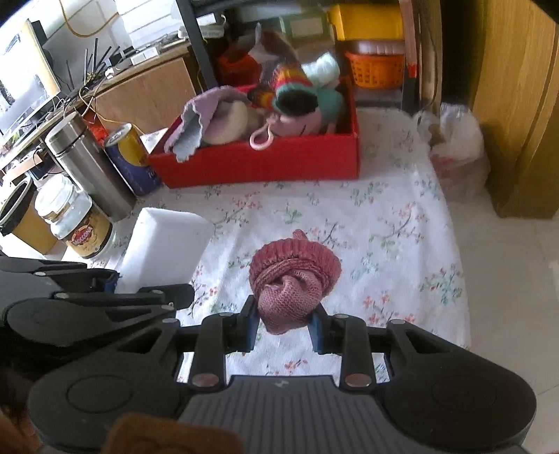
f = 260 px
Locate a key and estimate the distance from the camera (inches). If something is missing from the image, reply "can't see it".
can't see it
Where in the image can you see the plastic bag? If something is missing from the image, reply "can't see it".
(454, 153)
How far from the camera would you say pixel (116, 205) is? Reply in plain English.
Looks like 13.8 in.
